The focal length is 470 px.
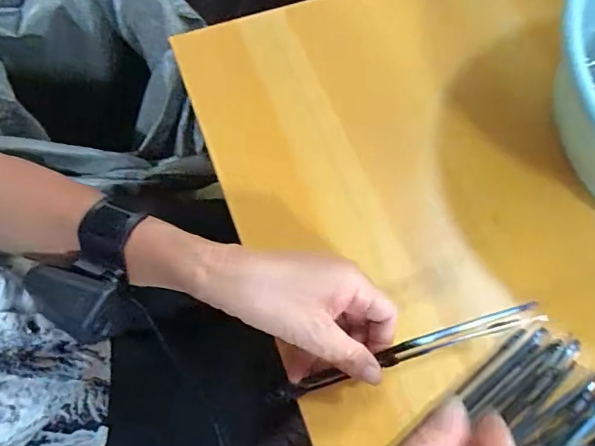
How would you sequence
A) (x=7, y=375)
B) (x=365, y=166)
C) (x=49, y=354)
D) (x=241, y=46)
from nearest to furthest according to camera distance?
(x=7, y=375)
(x=49, y=354)
(x=365, y=166)
(x=241, y=46)

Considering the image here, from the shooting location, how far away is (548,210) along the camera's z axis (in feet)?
1.230

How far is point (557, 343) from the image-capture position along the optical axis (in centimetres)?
33.9

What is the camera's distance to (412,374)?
0.337m

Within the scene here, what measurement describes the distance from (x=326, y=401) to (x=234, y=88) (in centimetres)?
26.5

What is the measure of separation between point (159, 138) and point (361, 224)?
12.93 inches

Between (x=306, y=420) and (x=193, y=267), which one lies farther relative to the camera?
(x=306, y=420)

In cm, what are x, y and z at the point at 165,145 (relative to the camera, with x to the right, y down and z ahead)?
(-16.6, -9.8, 59.2)

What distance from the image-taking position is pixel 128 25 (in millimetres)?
599

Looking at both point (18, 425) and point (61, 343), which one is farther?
point (61, 343)

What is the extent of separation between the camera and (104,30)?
2.081 ft

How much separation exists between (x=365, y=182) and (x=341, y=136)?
0.149ft

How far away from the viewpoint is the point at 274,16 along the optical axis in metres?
0.439

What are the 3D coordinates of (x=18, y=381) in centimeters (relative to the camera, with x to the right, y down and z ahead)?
(-17.6, 10.0, 29.6)

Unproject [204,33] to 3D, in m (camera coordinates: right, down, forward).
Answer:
(-0.085, -0.174, 0.430)

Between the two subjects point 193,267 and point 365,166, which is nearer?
point 193,267

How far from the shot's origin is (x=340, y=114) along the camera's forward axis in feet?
1.314

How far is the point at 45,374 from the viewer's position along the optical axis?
0.314 metres

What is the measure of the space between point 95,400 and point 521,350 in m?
0.332

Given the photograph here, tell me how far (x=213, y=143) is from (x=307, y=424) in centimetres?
22.5

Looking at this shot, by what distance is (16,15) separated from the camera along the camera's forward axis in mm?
559

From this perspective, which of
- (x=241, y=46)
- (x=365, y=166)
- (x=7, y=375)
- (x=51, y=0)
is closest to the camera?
(x=7, y=375)

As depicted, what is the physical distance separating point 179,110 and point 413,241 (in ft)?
1.117
